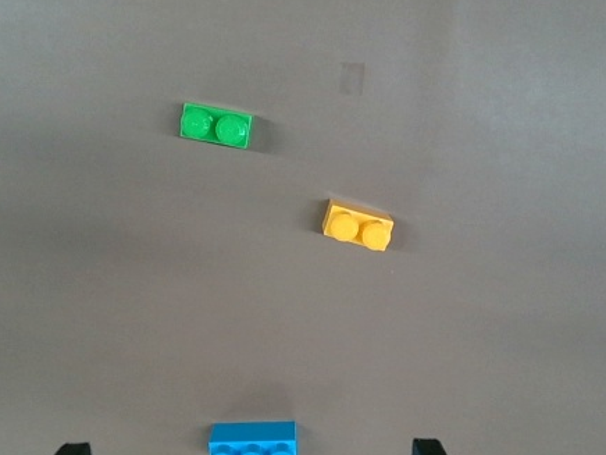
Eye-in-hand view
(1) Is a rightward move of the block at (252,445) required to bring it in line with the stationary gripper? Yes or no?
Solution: yes
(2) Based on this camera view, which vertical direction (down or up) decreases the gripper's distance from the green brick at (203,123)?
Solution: up
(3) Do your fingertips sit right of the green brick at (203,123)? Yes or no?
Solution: yes
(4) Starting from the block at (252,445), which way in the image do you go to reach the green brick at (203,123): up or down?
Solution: up
